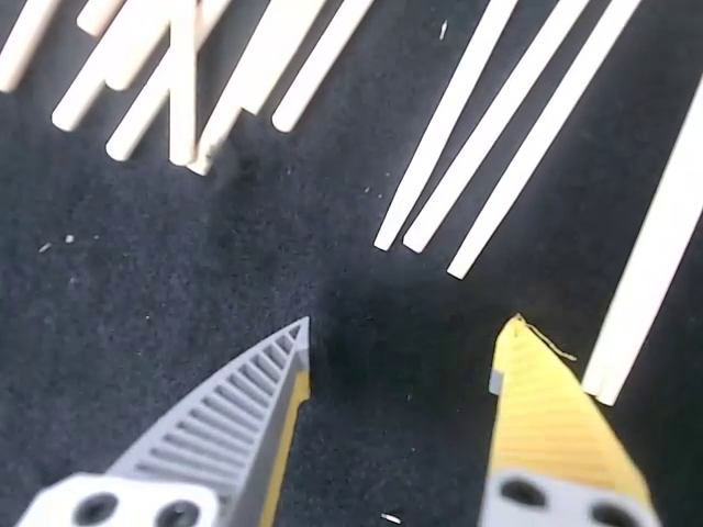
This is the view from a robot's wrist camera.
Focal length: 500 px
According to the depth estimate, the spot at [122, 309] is 5 inches from the camera.
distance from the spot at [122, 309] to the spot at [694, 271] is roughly 6 inches
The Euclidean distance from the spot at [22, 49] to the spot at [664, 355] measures 7 inches.
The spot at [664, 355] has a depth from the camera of 5 inches.
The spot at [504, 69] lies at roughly 5 inches from the camera.
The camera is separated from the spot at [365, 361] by 5 inches.
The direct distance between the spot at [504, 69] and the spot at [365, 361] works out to 3 inches.
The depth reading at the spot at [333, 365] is 5 inches.
